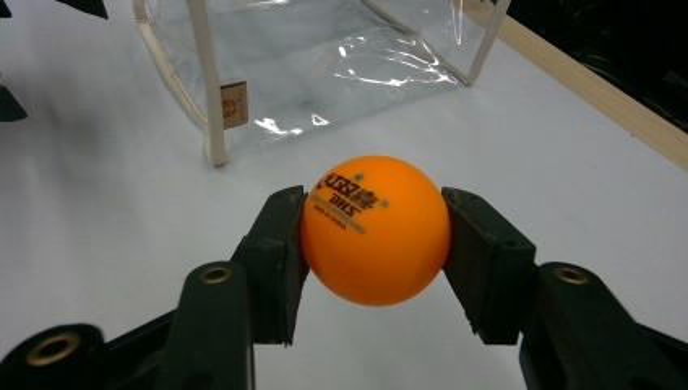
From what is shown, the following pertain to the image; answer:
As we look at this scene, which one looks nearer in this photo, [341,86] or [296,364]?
[296,364]

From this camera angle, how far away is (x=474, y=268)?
2.97 inches

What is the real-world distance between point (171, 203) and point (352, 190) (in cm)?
19.1

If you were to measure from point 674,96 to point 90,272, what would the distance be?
6.736 feet

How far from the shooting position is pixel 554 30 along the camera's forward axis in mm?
1519

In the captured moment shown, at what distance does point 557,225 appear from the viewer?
0.246 m

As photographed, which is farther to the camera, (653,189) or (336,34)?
(336,34)

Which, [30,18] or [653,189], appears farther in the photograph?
[30,18]

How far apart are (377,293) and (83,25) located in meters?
0.400

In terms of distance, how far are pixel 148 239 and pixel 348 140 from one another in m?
0.153

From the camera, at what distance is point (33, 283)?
0.187 meters

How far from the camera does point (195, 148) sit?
254 millimetres

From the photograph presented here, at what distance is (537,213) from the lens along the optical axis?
0.250m

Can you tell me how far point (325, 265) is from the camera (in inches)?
2.82

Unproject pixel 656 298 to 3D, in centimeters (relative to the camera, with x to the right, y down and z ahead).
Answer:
(19.6, 6.5, 22.0)

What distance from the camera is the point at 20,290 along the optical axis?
0.184 metres

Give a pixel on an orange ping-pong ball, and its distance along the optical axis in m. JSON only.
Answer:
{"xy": [374, 228], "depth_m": 0.066}

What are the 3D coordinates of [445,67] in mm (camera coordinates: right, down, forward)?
(100, -125, 346)
